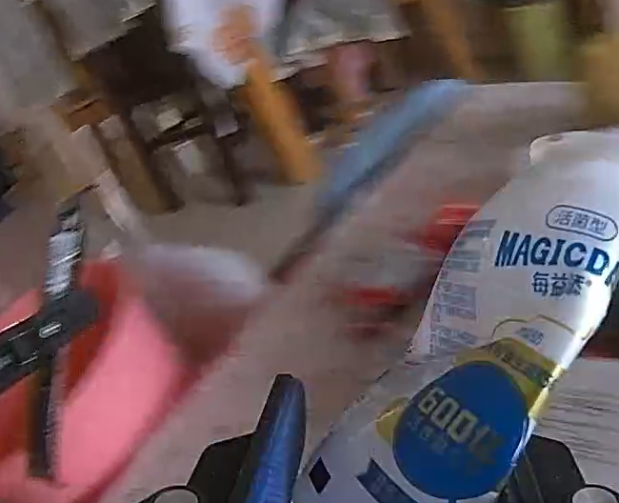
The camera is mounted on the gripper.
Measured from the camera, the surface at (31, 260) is 86.9 inches away.
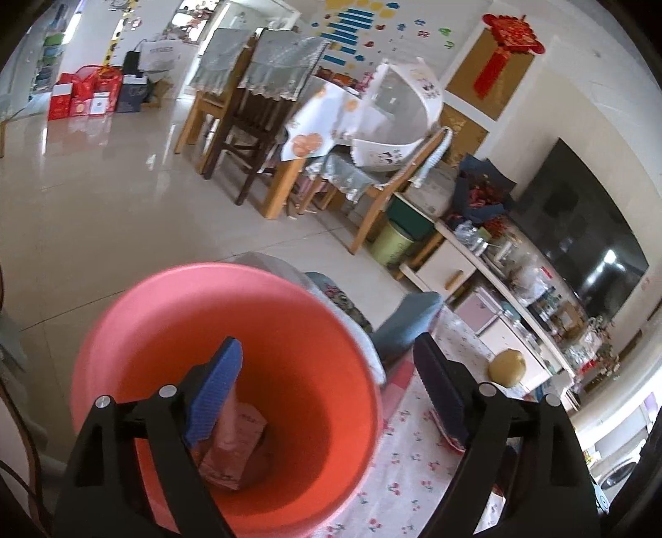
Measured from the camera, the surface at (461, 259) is 50.8 inches away.
